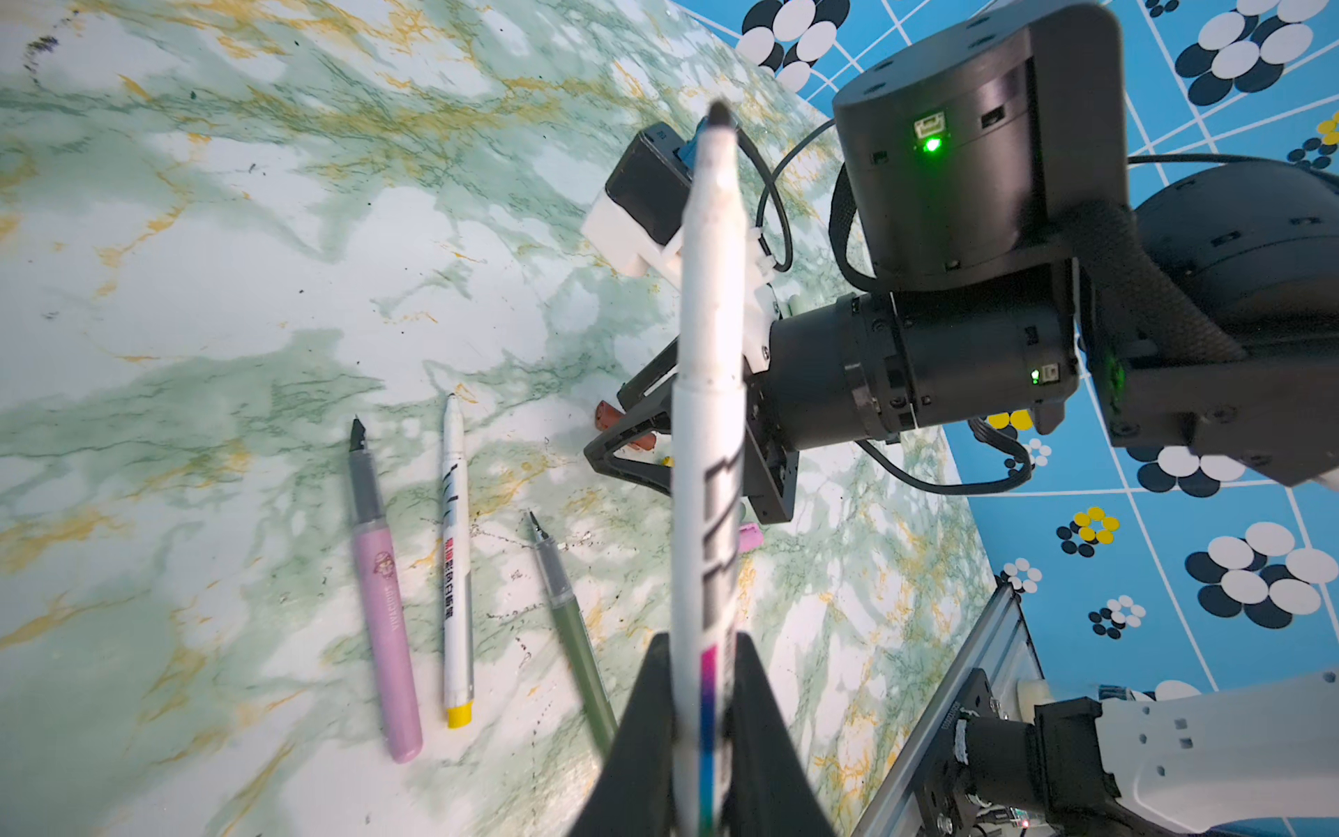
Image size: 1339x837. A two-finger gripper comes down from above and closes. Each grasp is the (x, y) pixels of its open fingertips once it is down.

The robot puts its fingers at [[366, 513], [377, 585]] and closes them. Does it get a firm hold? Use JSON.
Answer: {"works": false, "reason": "too_narrow"}

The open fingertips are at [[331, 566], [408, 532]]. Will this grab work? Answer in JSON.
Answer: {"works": true}

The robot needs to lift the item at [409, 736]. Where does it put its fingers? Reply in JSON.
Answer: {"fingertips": [[328, 582], [414, 545]]}

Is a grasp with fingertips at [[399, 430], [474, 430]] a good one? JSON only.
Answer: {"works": false, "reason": "slips"}

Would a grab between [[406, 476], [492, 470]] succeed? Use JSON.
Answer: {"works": true}

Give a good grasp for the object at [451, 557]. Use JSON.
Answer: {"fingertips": [[412, 553], [490, 541]]}

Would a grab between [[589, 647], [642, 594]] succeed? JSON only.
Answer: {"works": false, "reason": "finger_hits_object"}

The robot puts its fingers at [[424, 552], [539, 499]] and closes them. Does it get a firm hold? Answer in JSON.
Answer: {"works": false, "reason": "off_balance"}

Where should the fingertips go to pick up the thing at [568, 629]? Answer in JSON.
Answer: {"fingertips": [[535, 642], [591, 603]]}

